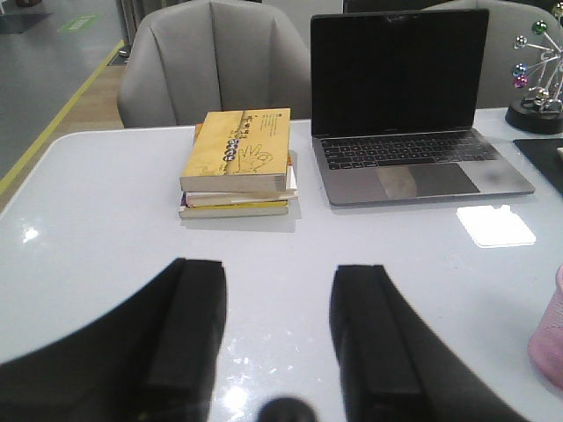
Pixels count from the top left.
Query: Estimate the extra distance from the camera to the point at (366, 69) compared with the point at (427, 337). Measure in metres.
Result: about 0.651 metres
Query: Find the distance between the point at (156, 217) and the camera. Measure in metres.
Result: about 0.611 metres
Query: Depth to the point at (414, 168), please. Measure in metres.
Result: about 0.687 metres
Query: Find the depth of the point at (538, 356). Measure in metres.
Result: about 0.405 metres
Query: distance camera the point at (46, 193)
Measure in metres.
Result: about 0.663 metres
